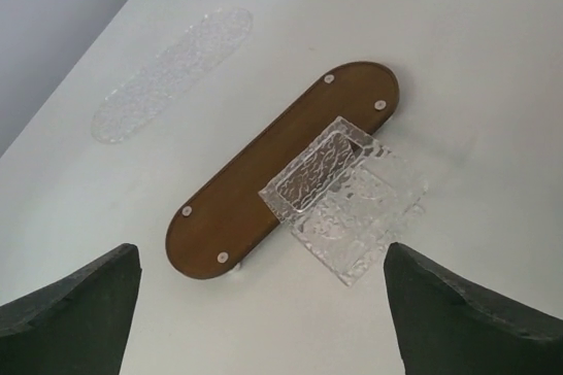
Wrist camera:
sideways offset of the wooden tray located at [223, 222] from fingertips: 4.4 cm to the left
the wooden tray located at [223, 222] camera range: 45.9 cm
